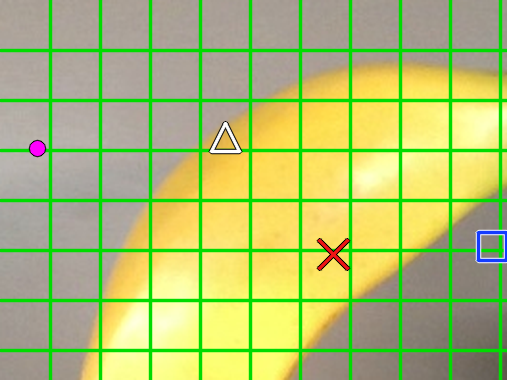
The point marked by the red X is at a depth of 11.5 cm.
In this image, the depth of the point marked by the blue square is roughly 30.8 cm.
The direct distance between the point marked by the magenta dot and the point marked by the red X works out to 24.1 cm.
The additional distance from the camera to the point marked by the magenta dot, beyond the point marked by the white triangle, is 20.3 cm.
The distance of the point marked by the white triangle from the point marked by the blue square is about 21.2 cm.
